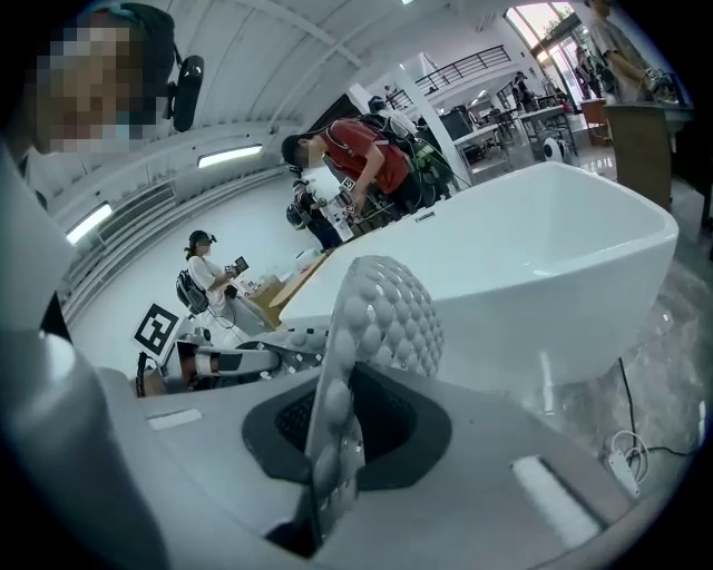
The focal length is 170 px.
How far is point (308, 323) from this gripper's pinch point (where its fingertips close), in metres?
0.61

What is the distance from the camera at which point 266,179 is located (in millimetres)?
3309

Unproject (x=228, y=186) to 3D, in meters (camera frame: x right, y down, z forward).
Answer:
(-2.317, -1.704, 2.399)

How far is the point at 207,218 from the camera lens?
2.37 m

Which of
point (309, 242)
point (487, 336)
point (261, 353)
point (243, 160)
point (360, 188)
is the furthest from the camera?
point (309, 242)

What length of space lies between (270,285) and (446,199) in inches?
97.28

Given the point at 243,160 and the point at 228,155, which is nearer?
the point at 228,155

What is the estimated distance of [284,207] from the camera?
11.892ft

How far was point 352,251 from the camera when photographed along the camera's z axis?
100.2cm

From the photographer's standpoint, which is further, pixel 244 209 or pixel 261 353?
pixel 244 209

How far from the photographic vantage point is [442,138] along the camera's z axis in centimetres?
190.4

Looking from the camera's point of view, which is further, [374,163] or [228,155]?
[228,155]

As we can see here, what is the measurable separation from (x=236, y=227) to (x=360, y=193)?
118.55 inches

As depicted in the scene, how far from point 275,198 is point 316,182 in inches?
61.85

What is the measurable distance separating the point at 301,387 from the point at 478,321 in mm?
410

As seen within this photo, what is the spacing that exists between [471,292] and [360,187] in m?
0.83

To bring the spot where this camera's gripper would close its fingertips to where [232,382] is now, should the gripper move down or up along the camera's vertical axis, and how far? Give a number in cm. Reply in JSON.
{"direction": "down", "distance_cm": 7.6}

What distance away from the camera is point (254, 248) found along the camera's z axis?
2.97 meters

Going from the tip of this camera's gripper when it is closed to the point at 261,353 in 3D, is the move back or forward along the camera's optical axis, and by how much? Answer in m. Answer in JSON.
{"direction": "forward", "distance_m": 0.079}

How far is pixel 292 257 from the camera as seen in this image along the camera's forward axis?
3.56 metres

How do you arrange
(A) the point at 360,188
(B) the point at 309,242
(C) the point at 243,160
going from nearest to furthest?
1. (A) the point at 360,188
2. (C) the point at 243,160
3. (B) the point at 309,242

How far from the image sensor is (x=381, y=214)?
9.821ft

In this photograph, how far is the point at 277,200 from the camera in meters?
3.52

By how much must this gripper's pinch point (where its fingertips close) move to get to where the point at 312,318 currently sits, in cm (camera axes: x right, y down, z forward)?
(-16.1, 9.8, 52.0)

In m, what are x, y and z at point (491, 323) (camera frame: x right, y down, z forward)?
(0.317, 0.102, 0.324)

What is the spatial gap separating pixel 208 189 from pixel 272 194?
1.41 meters

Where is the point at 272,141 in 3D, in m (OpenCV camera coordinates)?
(-1.574, -2.599, 2.441)
